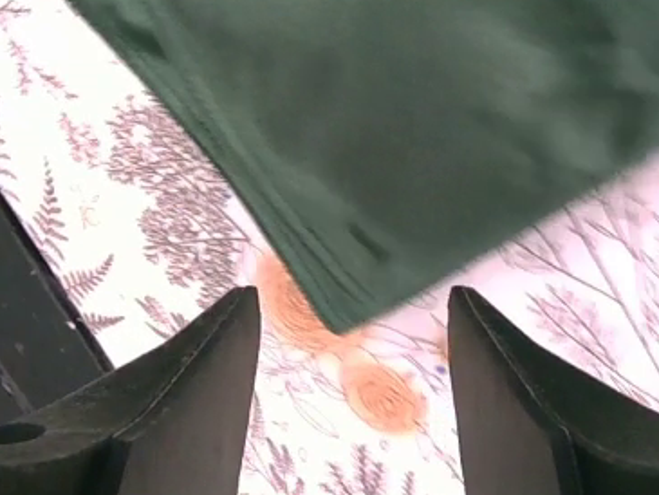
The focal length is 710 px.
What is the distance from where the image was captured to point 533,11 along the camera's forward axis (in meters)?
0.165

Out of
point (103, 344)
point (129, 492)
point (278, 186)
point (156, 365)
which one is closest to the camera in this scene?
point (129, 492)

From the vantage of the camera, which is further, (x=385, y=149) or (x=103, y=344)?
(x=103, y=344)

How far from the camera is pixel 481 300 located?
0.135 meters

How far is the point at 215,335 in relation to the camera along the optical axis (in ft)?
0.377

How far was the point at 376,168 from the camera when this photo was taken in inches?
7.94

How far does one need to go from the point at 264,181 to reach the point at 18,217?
0.122m

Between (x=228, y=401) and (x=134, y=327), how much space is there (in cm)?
17.6

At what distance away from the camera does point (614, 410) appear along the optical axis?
0.275ft

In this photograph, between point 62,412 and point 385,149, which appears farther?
point 385,149

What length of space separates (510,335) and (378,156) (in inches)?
3.74

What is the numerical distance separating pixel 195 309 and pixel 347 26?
12.4cm

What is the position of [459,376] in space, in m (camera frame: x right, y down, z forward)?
(0.025, 0.025, 0.136)

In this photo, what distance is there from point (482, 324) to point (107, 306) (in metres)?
0.201

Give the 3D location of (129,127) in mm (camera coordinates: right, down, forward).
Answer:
(-67, -40, 239)

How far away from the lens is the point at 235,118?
0.215m

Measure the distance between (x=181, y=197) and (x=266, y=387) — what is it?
0.253 feet

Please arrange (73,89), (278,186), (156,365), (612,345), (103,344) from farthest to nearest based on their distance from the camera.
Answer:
(103,344) → (73,89) → (278,186) → (612,345) → (156,365)

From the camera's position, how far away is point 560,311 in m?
0.199

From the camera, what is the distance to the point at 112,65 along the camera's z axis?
231mm

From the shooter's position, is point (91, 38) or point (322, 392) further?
point (322, 392)

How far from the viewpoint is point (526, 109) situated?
17.5 cm

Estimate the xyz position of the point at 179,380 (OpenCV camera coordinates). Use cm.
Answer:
(-2.0, 1.8, 9.6)
